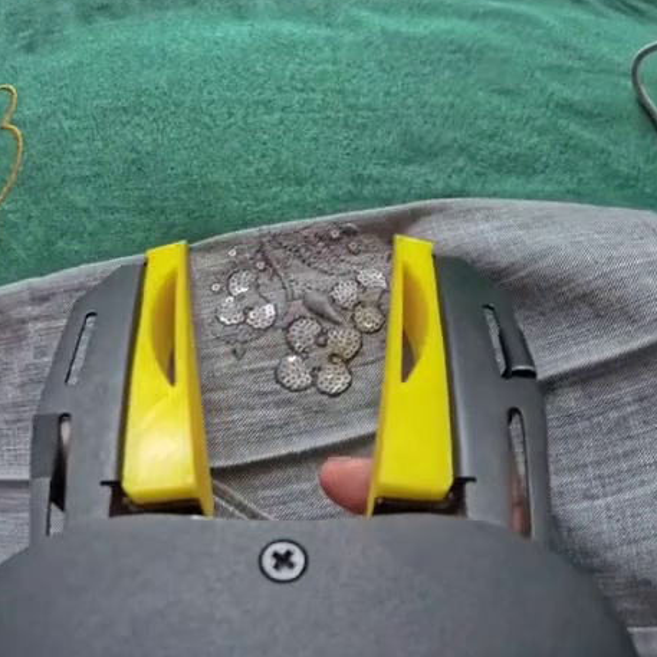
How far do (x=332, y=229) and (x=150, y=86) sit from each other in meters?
0.206

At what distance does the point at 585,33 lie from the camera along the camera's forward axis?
0.304m

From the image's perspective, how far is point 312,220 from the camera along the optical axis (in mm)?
247

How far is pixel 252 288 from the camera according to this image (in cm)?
23.8

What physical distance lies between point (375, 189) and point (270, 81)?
128 millimetres

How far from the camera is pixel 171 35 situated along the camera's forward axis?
0.964 ft

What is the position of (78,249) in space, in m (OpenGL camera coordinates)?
(-0.174, 0.050, -0.245)

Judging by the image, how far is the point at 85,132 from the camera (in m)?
0.268

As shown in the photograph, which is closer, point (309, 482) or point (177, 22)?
point (309, 482)

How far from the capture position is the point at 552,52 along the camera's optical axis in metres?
0.296

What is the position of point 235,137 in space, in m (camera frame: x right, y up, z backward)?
(-0.067, 0.137, -0.266)

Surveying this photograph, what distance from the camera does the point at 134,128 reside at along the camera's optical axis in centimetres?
26.7

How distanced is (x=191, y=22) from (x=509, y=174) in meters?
0.320

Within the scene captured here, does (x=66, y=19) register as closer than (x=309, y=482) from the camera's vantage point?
No

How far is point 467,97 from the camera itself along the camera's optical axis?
0.928ft

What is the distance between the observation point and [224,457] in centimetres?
21.9

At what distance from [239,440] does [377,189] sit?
18.1 centimetres

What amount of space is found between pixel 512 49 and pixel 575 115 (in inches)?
3.45

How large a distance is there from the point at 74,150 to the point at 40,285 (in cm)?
11.8

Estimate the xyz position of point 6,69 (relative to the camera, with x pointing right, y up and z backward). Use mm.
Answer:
(-355, 269, -295)
